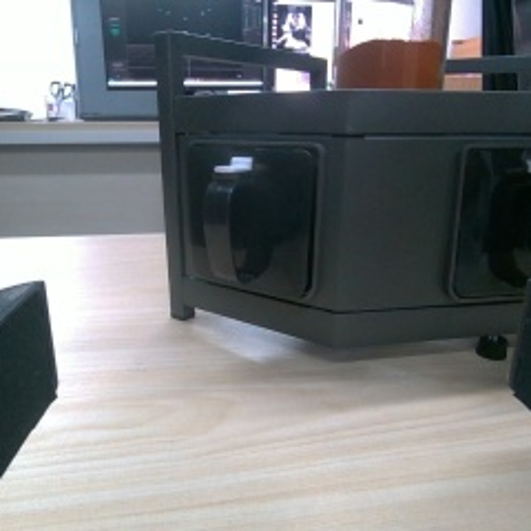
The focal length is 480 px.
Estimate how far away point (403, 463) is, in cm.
16.2
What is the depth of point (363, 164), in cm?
19.7
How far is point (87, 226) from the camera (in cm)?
160.6
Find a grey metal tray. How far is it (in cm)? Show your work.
Position in the image: (386, 200)
Opposite edges: (316, 340), (357, 89)
Apparent size = √((357 − 316)² + (340 − 89)²) = 254 px
Physical size ≈ 11.0 cm
Depth = focal length × physical size / apparent size = 480 × 11.0 / 254 = 20.8 cm
